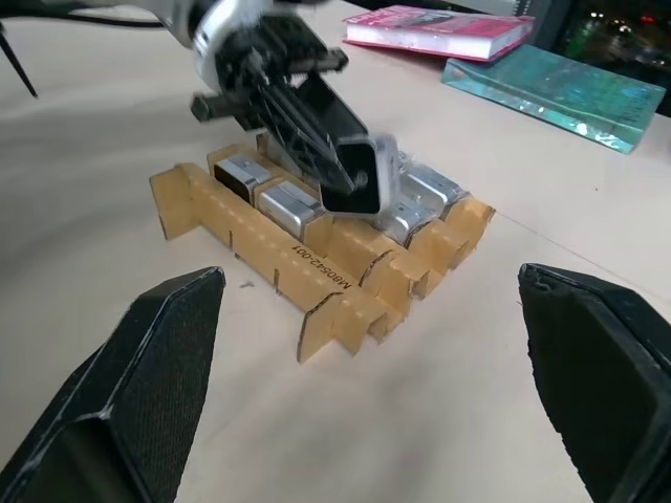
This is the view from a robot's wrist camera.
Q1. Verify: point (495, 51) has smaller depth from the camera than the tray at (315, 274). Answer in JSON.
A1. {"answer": false}

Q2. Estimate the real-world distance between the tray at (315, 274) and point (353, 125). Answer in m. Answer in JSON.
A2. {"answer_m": 0.092}

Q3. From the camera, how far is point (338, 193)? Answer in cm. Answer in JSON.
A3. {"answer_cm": 22.5}

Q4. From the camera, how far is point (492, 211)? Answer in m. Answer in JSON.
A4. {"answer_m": 0.282}

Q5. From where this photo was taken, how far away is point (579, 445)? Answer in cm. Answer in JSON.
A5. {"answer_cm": 7.3}

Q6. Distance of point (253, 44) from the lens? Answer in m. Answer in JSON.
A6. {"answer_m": 0.208}

